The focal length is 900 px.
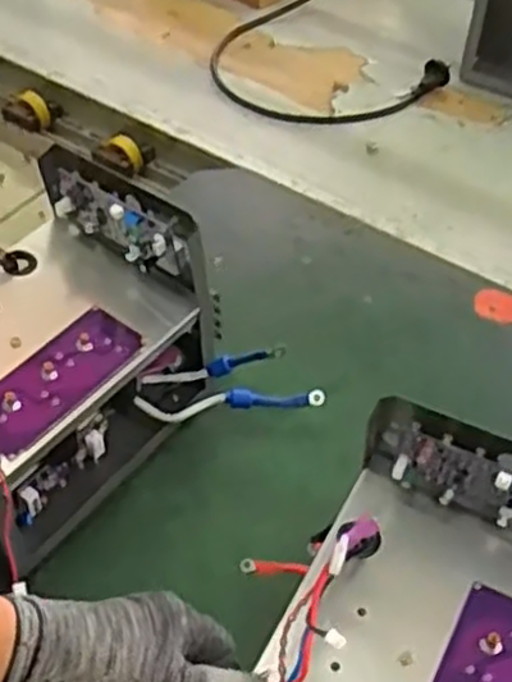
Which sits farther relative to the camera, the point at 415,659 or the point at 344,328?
the point at 344,328

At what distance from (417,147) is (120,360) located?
1.835 feet

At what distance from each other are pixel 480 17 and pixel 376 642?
0.91 m

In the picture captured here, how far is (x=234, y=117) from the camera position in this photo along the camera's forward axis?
1116 millimetres

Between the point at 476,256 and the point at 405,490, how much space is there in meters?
0.43

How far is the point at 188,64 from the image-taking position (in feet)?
3.93

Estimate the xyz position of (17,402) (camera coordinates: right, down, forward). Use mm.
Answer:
(-159, 42, 598)

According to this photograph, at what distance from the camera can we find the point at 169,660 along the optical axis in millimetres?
442

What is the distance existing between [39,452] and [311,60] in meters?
0.78

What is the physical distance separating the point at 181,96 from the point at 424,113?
29.9 centimetres

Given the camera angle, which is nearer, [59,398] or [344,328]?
[59,398]

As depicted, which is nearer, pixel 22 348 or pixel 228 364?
pixel 22 348

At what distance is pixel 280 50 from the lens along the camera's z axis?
4.018ft

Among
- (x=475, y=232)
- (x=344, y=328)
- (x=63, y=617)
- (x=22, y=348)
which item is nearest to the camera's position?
(x=63, y=617)

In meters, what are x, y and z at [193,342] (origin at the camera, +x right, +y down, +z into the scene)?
(-0.050, 0.002, 0.720)

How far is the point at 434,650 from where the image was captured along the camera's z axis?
18.87 inches

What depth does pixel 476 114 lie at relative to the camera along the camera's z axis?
44.24 inches

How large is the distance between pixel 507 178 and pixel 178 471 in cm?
54.8

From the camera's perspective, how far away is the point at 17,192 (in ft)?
3.63

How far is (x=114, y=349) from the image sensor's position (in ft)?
2.09

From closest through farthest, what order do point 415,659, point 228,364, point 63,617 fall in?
point 63,617 < point 415,659 < point 228,364

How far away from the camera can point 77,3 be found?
132.3 cm

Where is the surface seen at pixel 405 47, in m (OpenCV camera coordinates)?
(0.193, -0.376, 1.213)
